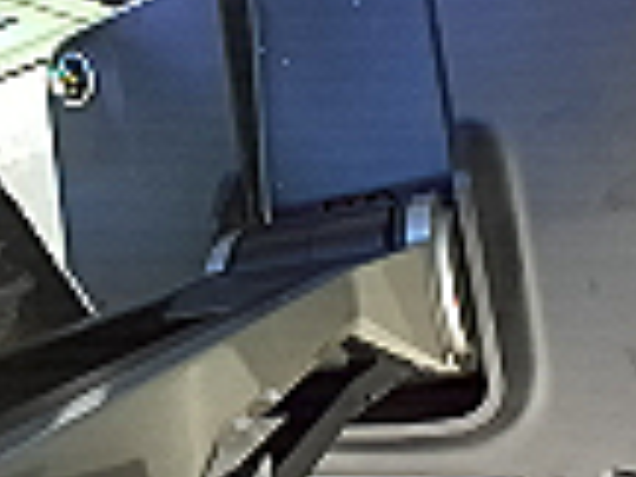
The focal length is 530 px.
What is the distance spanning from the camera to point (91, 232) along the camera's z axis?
59.0 cm

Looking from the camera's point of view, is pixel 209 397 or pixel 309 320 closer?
pixel 209 397

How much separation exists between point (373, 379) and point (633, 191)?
0.22 metres

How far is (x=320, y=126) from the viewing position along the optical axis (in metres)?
0.49

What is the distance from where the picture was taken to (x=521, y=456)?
0.37 meters

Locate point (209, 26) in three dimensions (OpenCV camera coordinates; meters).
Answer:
(-0.100, -0.197, 0.511)

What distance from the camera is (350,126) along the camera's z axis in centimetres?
47.7

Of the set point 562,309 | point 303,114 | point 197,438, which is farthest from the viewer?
point 303,114

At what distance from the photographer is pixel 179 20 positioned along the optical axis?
523mm

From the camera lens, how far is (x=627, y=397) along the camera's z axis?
0.35 m

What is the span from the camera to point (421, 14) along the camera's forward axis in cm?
43.4

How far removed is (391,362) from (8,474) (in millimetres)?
209

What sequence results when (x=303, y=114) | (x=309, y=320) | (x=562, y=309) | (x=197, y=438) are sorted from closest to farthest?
(x=197, y=438) < (x=309, y=320) < (x=562, y=309) < (x=303, y=114)

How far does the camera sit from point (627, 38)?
351 mm

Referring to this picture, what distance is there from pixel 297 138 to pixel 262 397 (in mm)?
347

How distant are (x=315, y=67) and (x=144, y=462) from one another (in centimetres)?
41.1

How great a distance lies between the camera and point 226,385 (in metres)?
0.17

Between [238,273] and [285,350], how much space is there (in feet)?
0.52

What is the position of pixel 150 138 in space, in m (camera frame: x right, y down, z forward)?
(-0.164, -0.099, 0.548)

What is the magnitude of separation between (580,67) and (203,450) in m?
0.35

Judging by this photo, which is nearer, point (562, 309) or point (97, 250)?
point (562, 309)

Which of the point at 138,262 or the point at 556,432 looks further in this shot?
the point at 138,262

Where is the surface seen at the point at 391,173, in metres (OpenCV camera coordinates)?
(0.064, -0.056, 0.456)
